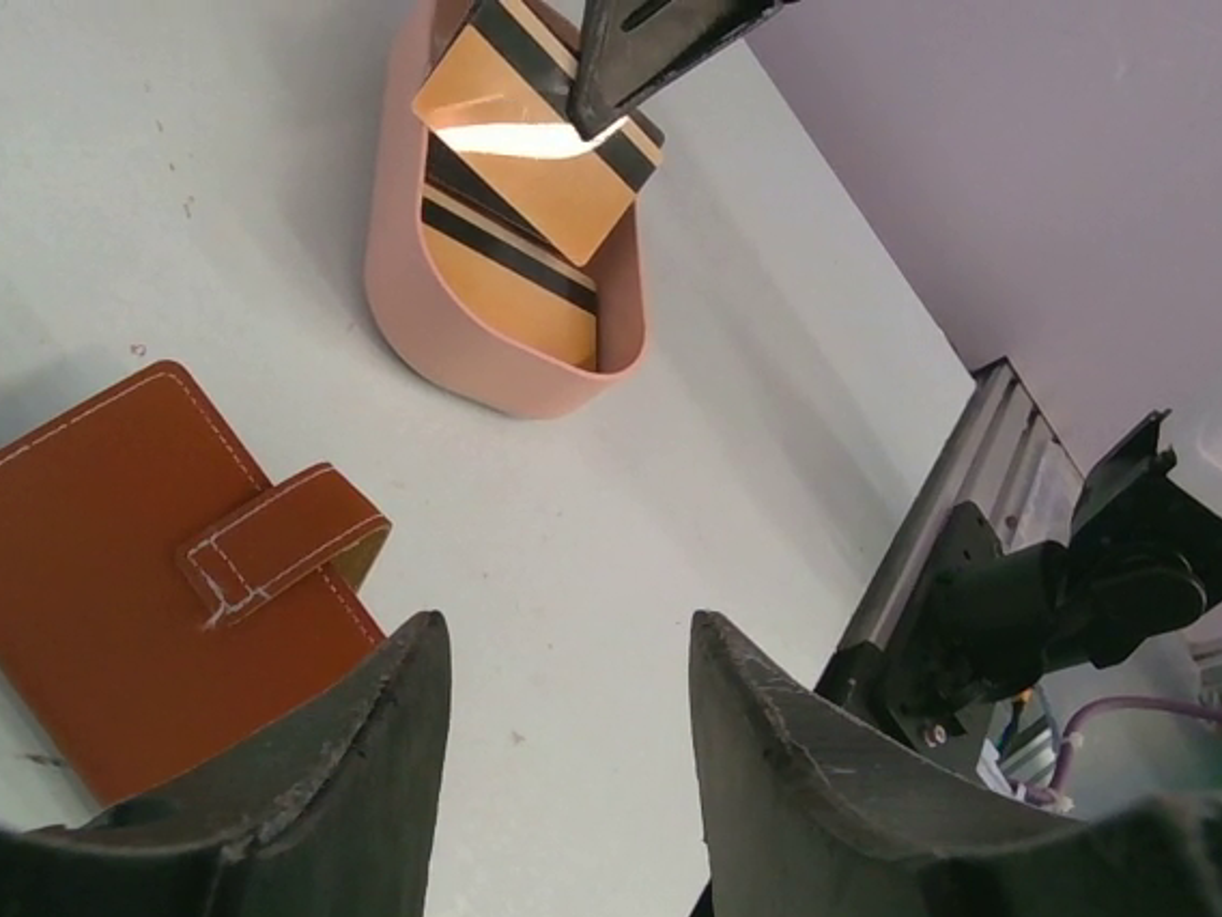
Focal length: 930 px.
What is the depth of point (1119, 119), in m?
0.601
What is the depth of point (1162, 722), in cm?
63.6
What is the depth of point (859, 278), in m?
0.599
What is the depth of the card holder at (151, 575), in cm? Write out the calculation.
Physical size ≈ 8.3 cm
Edge pixels: (3, 668), (328, 465)
Size in pixels = sqrt((328 - 3)^2 + (668 - 465)^2) = 383 px
Depth = focal length * physical size / size in pixels = 930 * 8.3 / 383 = 20.2 cm
